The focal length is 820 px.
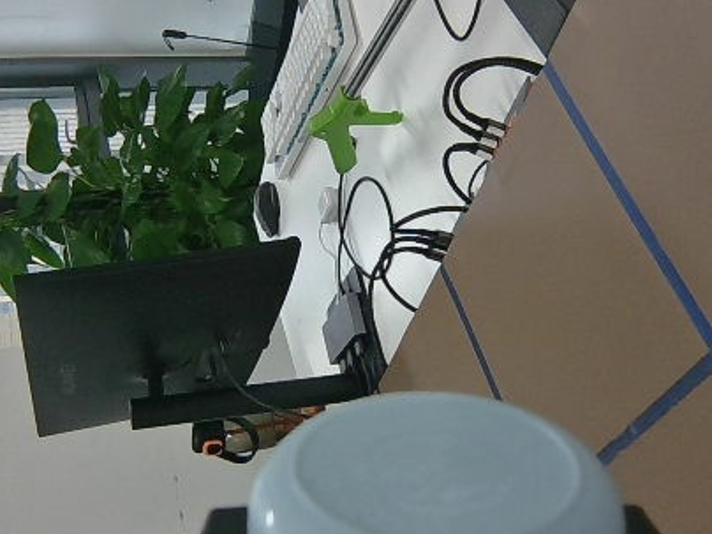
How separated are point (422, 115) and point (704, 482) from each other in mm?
562

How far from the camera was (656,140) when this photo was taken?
18.91 inches

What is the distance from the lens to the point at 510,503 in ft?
0.380

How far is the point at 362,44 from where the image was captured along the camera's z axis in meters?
1.069

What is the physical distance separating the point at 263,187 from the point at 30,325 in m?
0.714

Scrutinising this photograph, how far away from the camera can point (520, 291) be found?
0.638 meters

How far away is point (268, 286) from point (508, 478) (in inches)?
35.36

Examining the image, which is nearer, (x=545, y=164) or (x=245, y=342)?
(x=545, y=164)

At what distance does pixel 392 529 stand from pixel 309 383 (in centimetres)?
105.4

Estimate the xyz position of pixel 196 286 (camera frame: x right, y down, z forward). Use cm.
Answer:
(-18.6, 2.3, 96.1)

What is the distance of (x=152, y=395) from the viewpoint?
1112mm

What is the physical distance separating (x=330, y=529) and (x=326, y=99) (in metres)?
1.129

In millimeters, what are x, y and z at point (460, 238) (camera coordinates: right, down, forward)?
(92, -25, 722)

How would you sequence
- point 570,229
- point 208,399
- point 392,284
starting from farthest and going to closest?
point 208,399 > point 392,284 > point 570,229

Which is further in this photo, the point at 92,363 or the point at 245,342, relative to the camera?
the point at 245,342

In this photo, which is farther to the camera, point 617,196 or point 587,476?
point 617,196

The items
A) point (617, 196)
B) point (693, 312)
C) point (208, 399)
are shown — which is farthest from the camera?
point (208, 399)

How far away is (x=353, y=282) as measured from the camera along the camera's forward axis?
1166mm

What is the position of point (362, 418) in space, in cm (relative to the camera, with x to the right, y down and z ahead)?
(0.1, 2.5, 13.8)

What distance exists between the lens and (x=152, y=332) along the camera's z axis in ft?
3.354

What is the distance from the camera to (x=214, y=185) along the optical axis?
116.60 inches

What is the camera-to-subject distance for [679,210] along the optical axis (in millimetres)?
470

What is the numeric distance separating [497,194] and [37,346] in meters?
0.606
